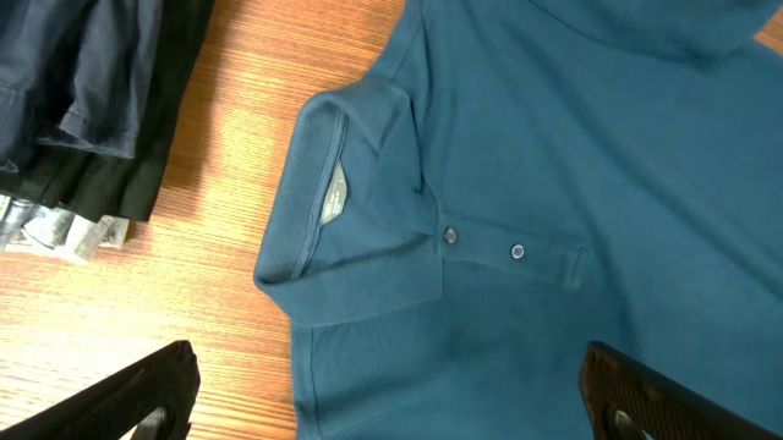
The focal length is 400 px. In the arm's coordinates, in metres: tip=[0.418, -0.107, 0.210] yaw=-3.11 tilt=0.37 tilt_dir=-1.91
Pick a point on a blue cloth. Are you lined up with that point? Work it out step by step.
Blue cloth: pixel (553, 126)
Where the gripper would land: (351, 234)
Offset right in the picture: about 0.163 m
Offset up in the picture: about 0.086 m
Picture right, in the arm's axes = (cos(yaw), sin(yaw)) = (cos(-3.11), sin(-3.11)) = (-1.000, -0.032)
Picture up, in the arm's axes = (-sin(yaw), cos(yaw)) = (0.032, -1.000)
Move = offset right * picture right + offset up * picture up = 0.163 * (-1.000, -0.032) + 0.086 * (0.032, -1.000) = (-0.160, -0.091) m
Target = tip + move = (0.418, -0.107) + (-0.160, -0.091) = (0.258, -0.198) m
Distance to move = sqrt((-0.160)^2 + (-0.091)^2) = 0.184 m
Lined up (within 0.02 m)? 0.184 >= 0.02, so no
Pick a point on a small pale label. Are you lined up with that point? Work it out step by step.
Small pale label: pixel (338, 185)
Where the gripper would land: (351, 234)
Offset right in the picture: about -0.010 m
Offset up in the picture: about 0.037 m
Picture right, in the arm's axes = (cos(yaw), sin(yaw)) = (cos(-3.11), sin(-3.11)) = (-1.000, -0.032)
Picture up, in the arm's axes = (-sin(yaw), cos(yaw)) = (0.032, -1.000)
Move = offset right * picture right + offset up * picture up = -0.010 * (-1.000, -0.032) + 0.037 * (0.032, -1.000) = (0.011, -0.037) m
Target = tip + move = (0.418, -0.107) + (0.011, -0.037) = (0.429, -0.144) m
Distance to move = sqrt(0.011^2 + (-0.037)^2) = 0.039 m
Lined up (within 0.02 m)? 0.039 >= 0.02, so no
